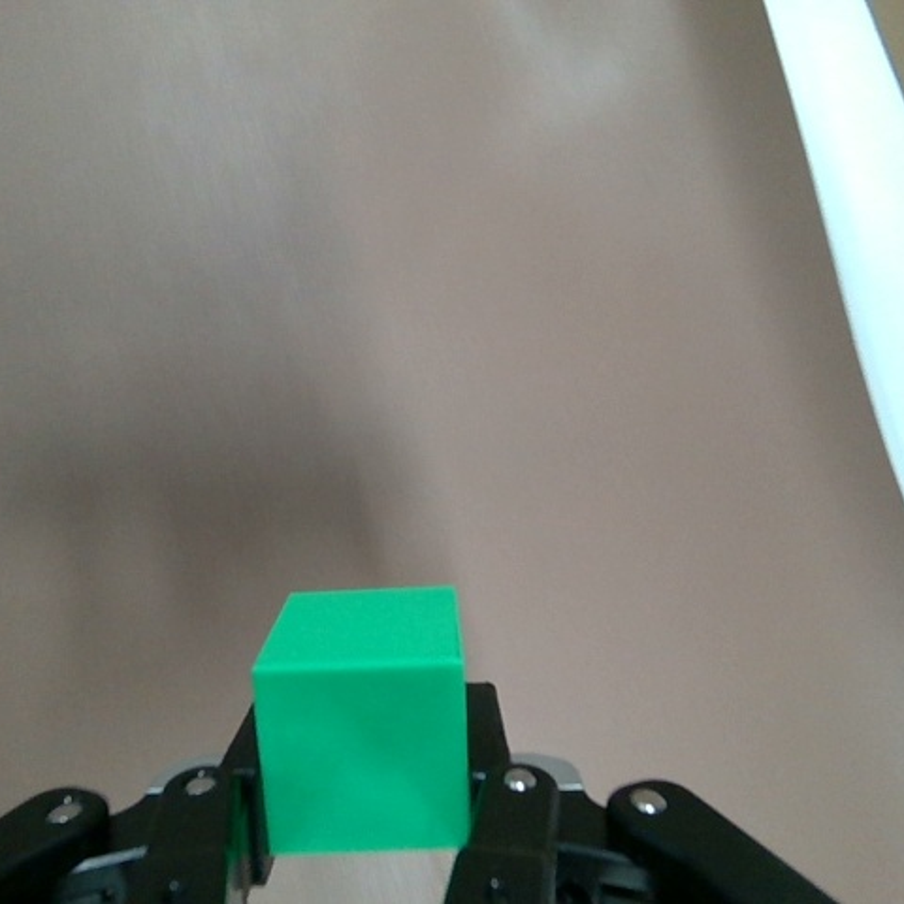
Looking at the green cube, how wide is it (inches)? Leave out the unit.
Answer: 1.3
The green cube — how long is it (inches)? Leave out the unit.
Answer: 2.0
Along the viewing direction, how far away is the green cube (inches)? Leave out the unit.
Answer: 4.6
